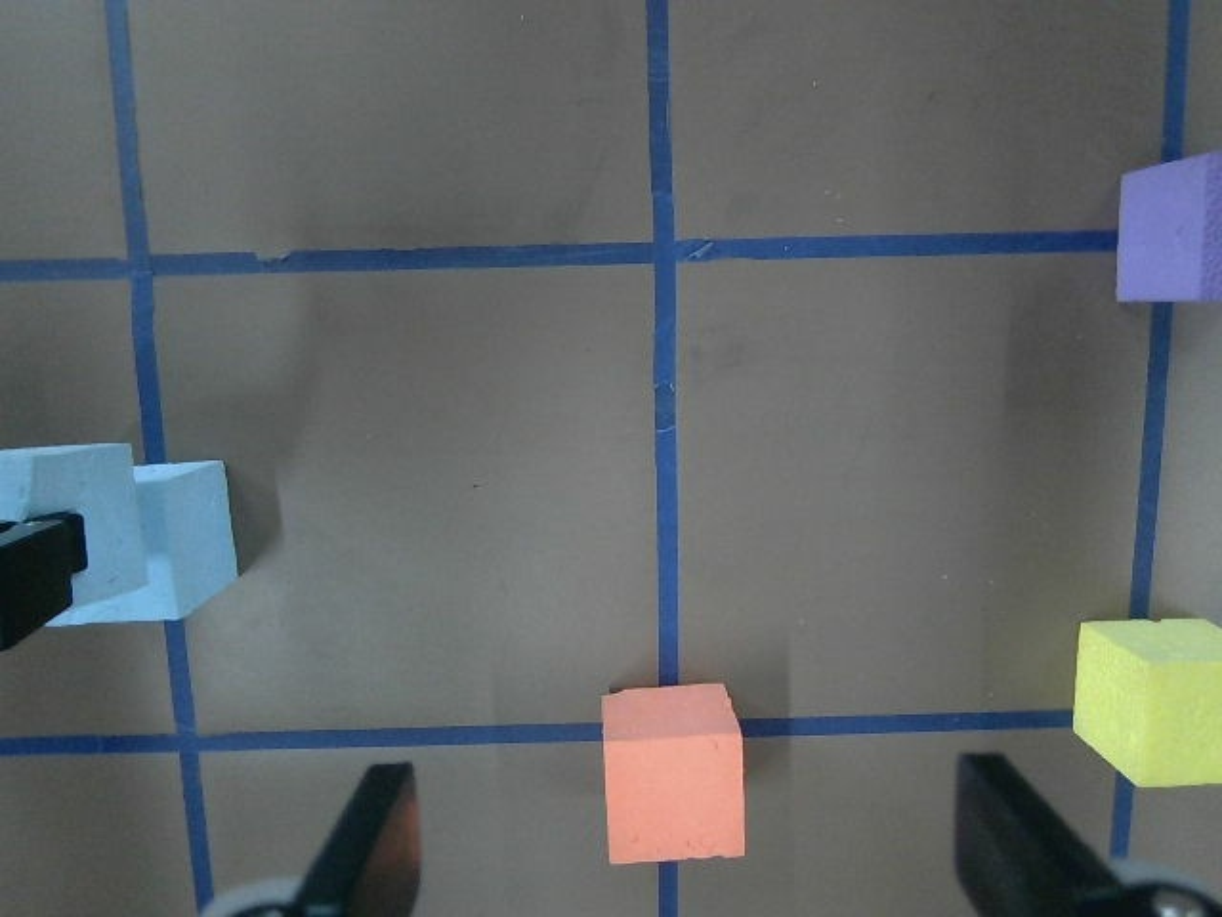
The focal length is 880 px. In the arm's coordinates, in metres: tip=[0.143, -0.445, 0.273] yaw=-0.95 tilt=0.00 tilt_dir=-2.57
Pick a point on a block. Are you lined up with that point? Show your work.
Block: pixel (673, 740)
Where the gripper would land: (642, 523)
Error right in the picture ≈ 0.011 m
Error up in the picture ≈ -0.086 m
Picture right, in the arm's axes = (cos(yaw), sin(yaw)) = (cos(-0.95), sin(-0.95)) = (0.582, -0.813)
Picture up, in the arm's axes = (-sin(yaw), cos(yaw)) = (0.813, 0.582)
Move = error right · picture right + error up · picture up = 0.011 · (0.582, -0.813) + (-0.086) · (0.813, 0.582) = (-0.064, -0.059) m
Target = tip + move = (0.143, -0.445) + (-0.064, -0.059) = (0.079, -0.504) m
Length of the move = √((-0.064)² + (-0.059)²) = 0.087 m
Lined up (within 0.02 m)? 0.087 ≥ 0.02, so no
